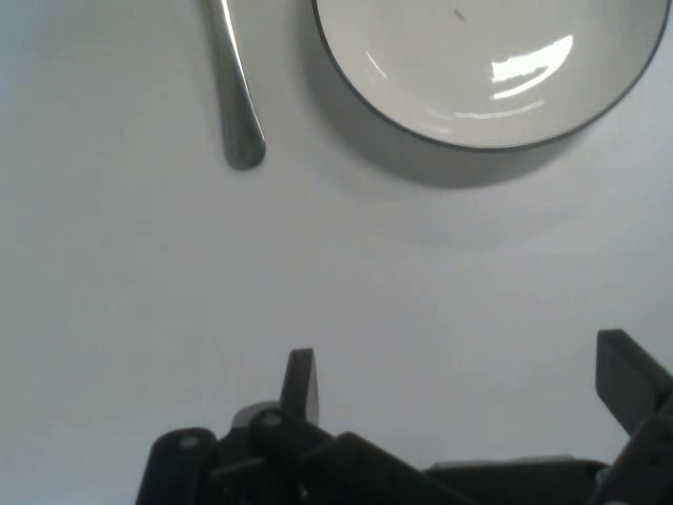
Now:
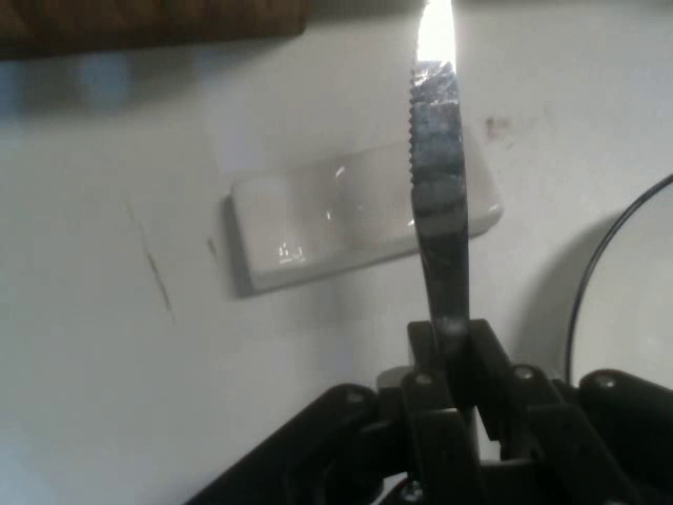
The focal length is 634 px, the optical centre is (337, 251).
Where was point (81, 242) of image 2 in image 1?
out of view
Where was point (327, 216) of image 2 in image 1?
out of view
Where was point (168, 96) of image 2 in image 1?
out of view
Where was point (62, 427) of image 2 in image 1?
[0, 40]
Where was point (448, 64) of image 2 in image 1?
out of view
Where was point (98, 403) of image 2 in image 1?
[21, 25]
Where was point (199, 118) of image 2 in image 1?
out of view
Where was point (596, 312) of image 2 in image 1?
out of view
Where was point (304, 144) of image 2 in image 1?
out of view
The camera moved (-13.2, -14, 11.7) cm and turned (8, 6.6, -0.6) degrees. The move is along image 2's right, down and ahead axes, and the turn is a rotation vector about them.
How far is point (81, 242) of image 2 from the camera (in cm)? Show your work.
In image 1: out of view, so can't triangulate
Estimated depth ≈ 25.9 cm
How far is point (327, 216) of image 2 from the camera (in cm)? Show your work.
In image 1: out of view, so can't triangulate
Estimated depth ≈ 24.8 cm
